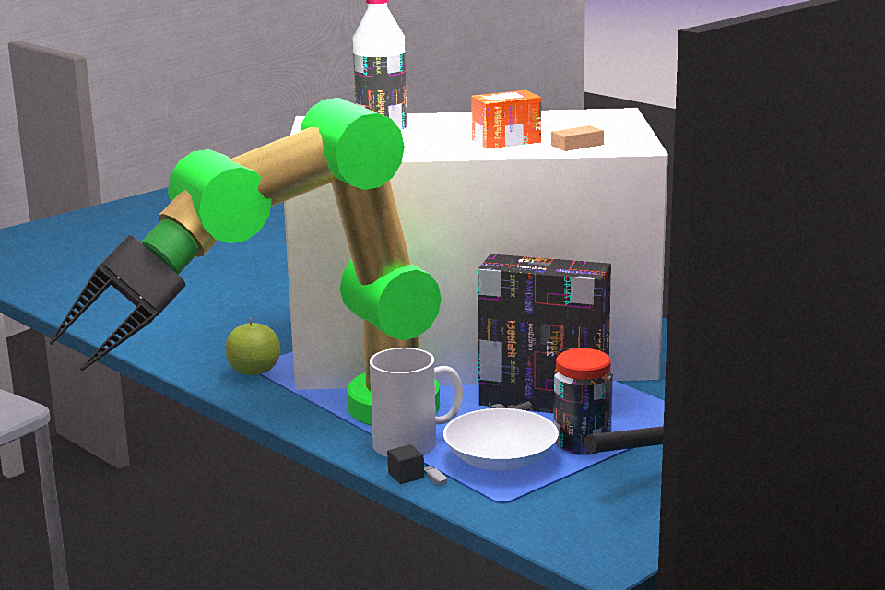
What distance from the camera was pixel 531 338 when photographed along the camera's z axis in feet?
6.055

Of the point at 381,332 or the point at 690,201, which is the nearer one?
the point at 690,201

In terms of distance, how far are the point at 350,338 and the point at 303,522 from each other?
152.8 cm

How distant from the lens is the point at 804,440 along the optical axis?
4.904 ft

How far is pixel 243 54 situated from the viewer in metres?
5.088

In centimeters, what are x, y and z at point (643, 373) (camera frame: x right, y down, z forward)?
(27.3, 10.7, 196.5)

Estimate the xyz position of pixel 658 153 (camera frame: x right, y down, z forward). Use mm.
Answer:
(280, -183, 1869)

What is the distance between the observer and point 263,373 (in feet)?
6.606

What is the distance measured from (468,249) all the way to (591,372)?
10.76 inches

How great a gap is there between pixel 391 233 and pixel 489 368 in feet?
0.774

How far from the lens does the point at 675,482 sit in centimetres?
134.7

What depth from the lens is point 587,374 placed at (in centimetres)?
172.1

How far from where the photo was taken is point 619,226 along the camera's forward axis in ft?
6.200

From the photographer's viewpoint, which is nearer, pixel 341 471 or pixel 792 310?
pixel 792 310

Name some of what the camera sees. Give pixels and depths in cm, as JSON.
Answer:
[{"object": "block", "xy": [406, 464], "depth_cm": 170.0}, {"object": "USB stick", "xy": [435, 476], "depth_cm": 170.3}]

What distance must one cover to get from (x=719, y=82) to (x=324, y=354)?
853 mm

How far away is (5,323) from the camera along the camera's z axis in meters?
4.485

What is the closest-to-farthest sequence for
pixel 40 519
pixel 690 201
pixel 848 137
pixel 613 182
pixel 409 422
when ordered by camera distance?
pixel 690 201, pixel 848 137, pixel 409 422, pixel 613 182, pixel 40 519
